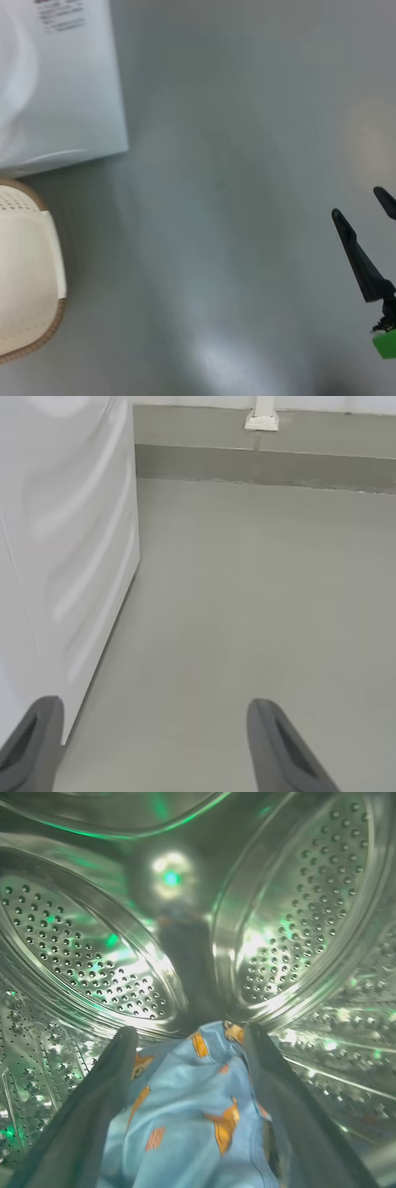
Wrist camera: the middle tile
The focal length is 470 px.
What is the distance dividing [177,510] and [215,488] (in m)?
0.107

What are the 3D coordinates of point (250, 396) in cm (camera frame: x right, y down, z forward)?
(11.2, -42.8, 106.4)

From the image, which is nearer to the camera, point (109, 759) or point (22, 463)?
point (22, 463)

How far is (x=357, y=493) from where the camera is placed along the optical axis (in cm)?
92.6

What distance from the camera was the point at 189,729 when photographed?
50.5 centimetres

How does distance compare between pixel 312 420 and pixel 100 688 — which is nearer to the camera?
pixel 100 688

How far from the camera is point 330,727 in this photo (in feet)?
1.678

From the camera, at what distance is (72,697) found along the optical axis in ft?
1.596

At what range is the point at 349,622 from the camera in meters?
0.648

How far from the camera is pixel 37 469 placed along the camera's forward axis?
1.174 feet

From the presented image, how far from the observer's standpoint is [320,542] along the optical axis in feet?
2.626

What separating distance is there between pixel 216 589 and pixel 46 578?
34.4cm

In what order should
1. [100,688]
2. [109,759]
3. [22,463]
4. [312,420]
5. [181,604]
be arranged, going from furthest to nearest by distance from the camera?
1. [312,420]
2. [181,604]
3. [100,688]
4. [109,759]
5. [22,463]

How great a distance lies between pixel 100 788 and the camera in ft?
1.461

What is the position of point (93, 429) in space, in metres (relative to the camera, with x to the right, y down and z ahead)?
(-0.104, -0.163, 0.464)

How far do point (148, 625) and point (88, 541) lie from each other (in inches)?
7.26

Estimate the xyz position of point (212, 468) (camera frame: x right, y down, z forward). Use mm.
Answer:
(28, -247, 952)

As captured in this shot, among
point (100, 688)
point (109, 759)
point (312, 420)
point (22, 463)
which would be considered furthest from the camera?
point (312, 420)

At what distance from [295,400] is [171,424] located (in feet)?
0.924

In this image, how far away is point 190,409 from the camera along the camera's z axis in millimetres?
1091

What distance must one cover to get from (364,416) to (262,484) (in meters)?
0.306

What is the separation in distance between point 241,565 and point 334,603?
0.154 meters
